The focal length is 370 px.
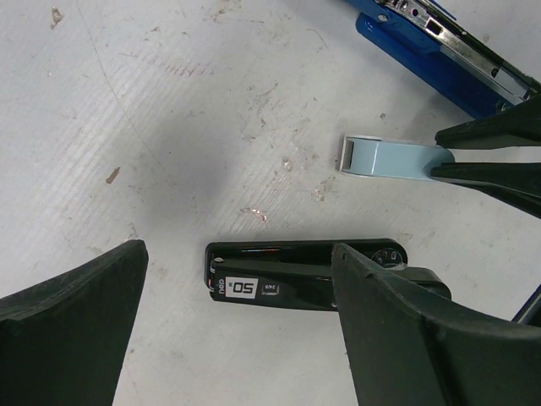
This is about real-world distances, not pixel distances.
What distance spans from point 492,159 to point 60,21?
312 millimetres

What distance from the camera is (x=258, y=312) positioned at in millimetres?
269

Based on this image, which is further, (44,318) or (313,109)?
(313,109)

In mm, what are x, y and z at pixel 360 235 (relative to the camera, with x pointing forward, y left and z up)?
(277, -67, -24)

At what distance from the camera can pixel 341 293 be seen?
134mm

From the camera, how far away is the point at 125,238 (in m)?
0.233

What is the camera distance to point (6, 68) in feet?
0.641

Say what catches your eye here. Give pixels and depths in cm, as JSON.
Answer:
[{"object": "black stapler", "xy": [300, 275], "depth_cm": 22.0}]

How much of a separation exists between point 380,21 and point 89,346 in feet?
0.766

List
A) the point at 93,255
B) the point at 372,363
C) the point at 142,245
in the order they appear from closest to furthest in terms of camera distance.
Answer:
the point at 372,363
the point at 142,245
the point at 93,255

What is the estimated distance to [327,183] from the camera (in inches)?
10.28

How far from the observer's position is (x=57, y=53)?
20.1 centimetres

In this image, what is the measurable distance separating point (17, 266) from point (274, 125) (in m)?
0.186

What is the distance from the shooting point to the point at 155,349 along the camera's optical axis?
255 millimetres

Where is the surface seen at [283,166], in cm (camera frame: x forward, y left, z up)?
(25.0, -0.8, 2.5)

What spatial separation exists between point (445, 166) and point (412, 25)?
87mm

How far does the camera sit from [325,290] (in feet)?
0.724

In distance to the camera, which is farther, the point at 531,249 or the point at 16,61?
the point at 531,249
